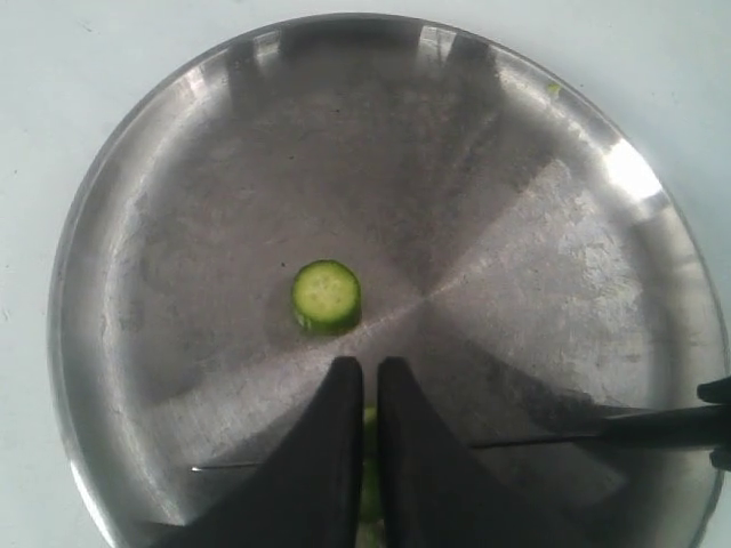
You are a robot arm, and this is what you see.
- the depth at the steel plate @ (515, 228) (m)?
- 0.252 m.
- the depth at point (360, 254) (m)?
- 0.227 m.
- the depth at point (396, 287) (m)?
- 0.225 m.
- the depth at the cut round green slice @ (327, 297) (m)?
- 0.203 m.
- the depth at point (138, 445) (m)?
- 0.178 m.
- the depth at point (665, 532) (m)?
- 0.206 m.
